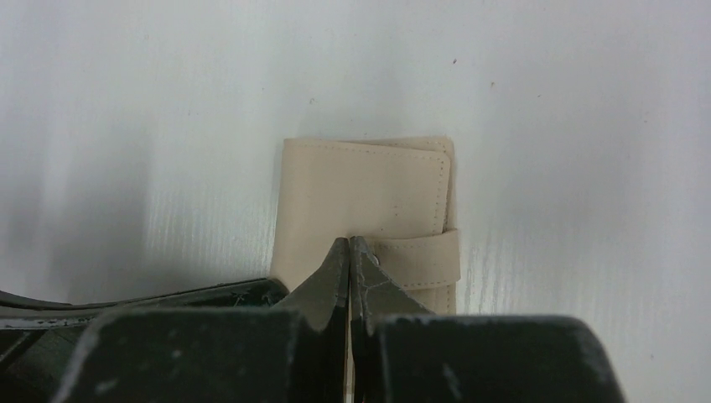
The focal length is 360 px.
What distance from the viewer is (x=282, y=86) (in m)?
0.178

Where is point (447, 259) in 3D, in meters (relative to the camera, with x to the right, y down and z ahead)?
(0.040, 0.024, 0.154)

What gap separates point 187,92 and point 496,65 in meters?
0.152

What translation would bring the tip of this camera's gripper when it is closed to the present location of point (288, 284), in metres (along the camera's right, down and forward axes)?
(-0.027, 0.019, 0.009)

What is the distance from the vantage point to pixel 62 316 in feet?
0.380

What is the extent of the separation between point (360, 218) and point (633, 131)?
124 millimetres

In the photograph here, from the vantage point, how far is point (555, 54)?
0.534 ft

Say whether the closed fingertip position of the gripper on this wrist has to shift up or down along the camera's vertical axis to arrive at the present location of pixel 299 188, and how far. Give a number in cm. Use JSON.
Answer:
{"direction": "up", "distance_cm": 2.3}

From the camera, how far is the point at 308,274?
0.518ft

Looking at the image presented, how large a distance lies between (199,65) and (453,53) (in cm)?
12.6

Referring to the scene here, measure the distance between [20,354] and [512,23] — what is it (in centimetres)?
22.9

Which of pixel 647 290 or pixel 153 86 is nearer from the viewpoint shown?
pixel 647 290

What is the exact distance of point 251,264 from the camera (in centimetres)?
17.1

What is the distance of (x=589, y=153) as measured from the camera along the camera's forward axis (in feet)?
0.515

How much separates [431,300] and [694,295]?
0.347ft

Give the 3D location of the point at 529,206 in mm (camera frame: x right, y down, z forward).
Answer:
(77, 1, 158)

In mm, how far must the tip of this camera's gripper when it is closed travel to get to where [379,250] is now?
14

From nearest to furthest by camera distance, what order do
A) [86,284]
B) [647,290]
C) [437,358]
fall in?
[437,358]
[647,290]
[86,284]

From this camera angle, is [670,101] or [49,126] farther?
[49,126]

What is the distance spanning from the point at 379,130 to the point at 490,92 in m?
0.053

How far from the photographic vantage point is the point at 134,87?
0.188m

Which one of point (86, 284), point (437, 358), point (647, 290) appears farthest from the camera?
point (86, 284)

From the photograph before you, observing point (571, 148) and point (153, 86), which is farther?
point (153, 86)

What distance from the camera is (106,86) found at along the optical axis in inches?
7.50

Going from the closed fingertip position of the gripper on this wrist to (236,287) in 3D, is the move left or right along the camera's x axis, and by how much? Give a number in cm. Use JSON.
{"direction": "left", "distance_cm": 4.6}

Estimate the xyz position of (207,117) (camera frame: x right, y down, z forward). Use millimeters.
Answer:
(-73, -43, 181)

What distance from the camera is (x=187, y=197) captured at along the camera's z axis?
0.178 metres
